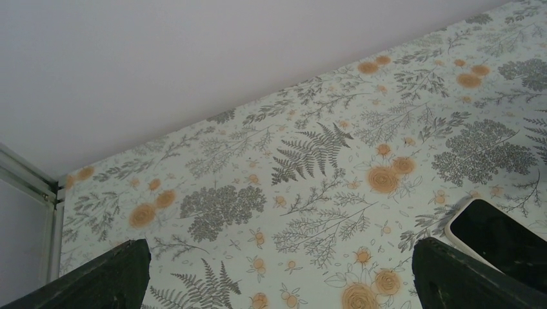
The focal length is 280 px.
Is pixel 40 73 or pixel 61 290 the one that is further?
pixel 40 73

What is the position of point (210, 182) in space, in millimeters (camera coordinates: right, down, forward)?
(-101, 46, 443)

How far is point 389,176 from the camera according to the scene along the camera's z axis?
1.341 ft

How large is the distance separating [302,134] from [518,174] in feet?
1.029

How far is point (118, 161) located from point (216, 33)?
0.926 ft

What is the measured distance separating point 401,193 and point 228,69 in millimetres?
348

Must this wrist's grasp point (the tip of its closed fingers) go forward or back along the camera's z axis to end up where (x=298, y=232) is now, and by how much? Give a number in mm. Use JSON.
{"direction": "forward", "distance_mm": 281}

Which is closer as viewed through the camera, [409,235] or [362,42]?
[409,235]

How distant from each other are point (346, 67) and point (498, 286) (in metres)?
0.563

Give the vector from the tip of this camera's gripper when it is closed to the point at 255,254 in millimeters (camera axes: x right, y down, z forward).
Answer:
(-27, 98, 269)

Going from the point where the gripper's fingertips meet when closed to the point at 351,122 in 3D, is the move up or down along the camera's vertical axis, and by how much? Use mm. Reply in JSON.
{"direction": "up", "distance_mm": 88}

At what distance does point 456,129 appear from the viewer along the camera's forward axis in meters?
0.445

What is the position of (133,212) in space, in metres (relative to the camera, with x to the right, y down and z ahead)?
(-0.217, 0.091, 0.427)

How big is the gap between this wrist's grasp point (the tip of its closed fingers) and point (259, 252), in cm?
28.7

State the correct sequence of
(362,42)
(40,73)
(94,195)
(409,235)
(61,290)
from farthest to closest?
1. (362,42)
2. (94,195)
3. (40,73)
4. (409,235)
5. (61,290)

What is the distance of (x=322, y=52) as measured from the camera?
552mm

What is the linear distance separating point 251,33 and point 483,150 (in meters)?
0.407

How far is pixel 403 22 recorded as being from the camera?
1.894 ft

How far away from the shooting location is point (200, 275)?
1.173 feet

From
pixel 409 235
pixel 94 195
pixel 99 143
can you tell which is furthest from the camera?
pixel 99 143

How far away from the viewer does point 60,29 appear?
14.05 inches

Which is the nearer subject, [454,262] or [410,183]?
[454,262]

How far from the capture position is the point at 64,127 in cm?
45.1

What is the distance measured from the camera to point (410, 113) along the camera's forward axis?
0.476 m

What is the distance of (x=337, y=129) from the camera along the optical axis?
18.75 inches

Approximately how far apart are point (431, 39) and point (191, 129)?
537 mm

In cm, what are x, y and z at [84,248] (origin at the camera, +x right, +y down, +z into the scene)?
(-27.6, 13.8, 40.1)
